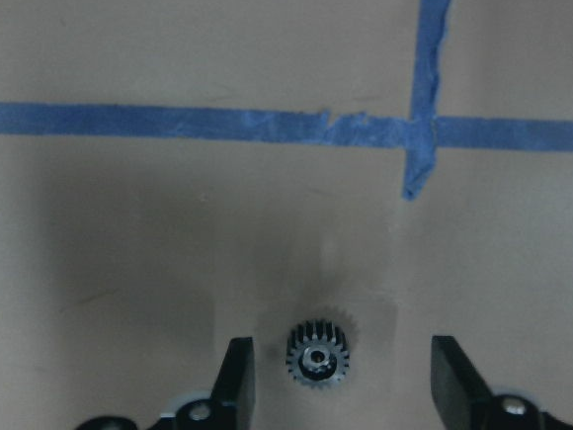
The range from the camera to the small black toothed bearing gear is 6.3 inches.
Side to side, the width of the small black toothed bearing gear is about 0.8 inches.
